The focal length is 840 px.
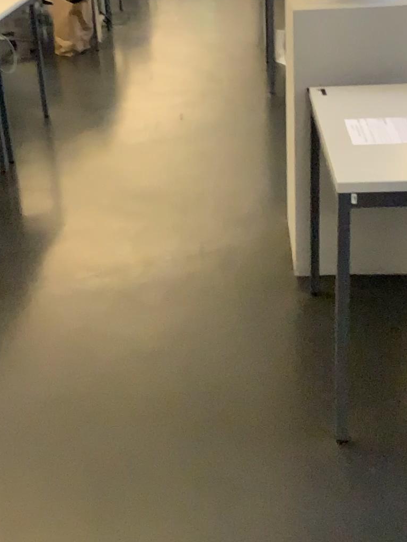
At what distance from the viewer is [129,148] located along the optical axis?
14.4 ft

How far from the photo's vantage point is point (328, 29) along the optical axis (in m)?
2.63

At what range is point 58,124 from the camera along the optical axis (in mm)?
4777

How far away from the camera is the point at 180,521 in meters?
2.04

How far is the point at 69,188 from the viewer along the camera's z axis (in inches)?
155

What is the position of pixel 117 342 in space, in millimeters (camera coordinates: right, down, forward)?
(-274, 227, 2739)

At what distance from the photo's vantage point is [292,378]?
2527 mm

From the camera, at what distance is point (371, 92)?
2500 mm

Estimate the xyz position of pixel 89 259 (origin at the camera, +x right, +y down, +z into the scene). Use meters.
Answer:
(-0.44, -0.05, 3.27)

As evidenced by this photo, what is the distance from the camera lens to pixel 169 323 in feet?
9.28

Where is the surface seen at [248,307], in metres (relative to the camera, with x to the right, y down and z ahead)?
(0.15, 0.12, 2.90)

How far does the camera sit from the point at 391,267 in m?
2.93

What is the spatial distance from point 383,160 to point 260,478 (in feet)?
2.77

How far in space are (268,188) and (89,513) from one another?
205 centimetres
